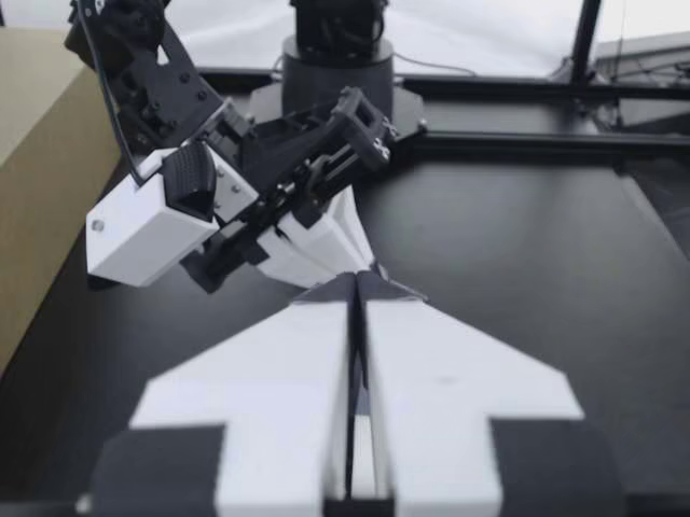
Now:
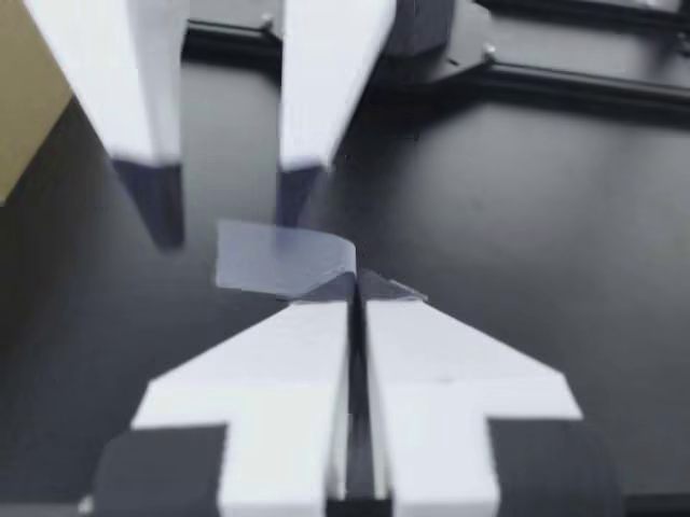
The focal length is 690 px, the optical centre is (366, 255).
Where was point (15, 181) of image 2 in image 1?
[71, 249]
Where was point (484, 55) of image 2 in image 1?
[419, 126]
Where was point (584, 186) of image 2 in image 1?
[506, 212]
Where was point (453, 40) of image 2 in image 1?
[394, 117]
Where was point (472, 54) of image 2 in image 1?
[409, 126]
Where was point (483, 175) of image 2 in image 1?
[427, 212]
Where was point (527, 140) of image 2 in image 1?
[460, 185]
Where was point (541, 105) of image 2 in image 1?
[469, 159]
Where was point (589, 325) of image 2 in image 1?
[514, 303]
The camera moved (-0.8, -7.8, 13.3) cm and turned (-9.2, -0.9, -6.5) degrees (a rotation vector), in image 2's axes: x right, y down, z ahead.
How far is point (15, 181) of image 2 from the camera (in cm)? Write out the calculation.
Same point in image 1: (71, 249)
Lens distortion: small
Without the rotation = (71, 249) rotated by (9.2, 0.9, 6.5) degrees = (87, 104)
Parallax in y = 104 - 181 = -77 px
Pixels from centre = 104 - 255 = -151 px
Depth = (focal length * move down - pixels from centre * move ahead) / parallax = (690 * (-7.8) - (-151) * 13.3) / (-77) = (-5382 - (-2008.3)) / (-77) = -3373.7 / (-77) = 43.8 cm
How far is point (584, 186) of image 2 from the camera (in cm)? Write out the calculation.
Same point in image 1: (506, 212)
Lens distortion: small
Without the rotation = (506, 212) rotated by (9.2, 0.9, 6.5) degrees = (531, 116)
Parallax in y = 116 - 186 = -70 px
Pixels from centre = 116 - 255 = -139 px
Depth = (focal length * move down - pixels from centre * move ahead) / parallax = (690 * (-7.8) - (-139) * 13.3) / (-70) = (-5382 - (-1848.7)) / (-70) = -3533.3 / (-70) = 50.5 cm
